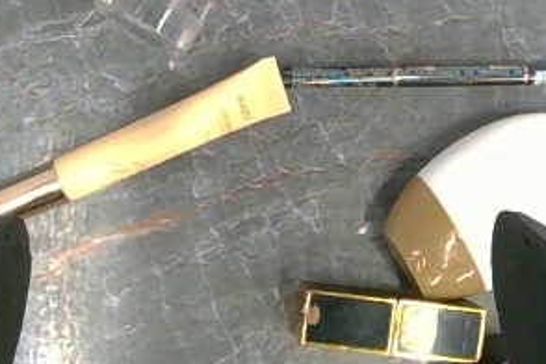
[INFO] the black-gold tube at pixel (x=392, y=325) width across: 2.4 cm
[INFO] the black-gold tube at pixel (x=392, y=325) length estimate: 7.7 cm
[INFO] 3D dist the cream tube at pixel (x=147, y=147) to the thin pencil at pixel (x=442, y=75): 12.7 cm
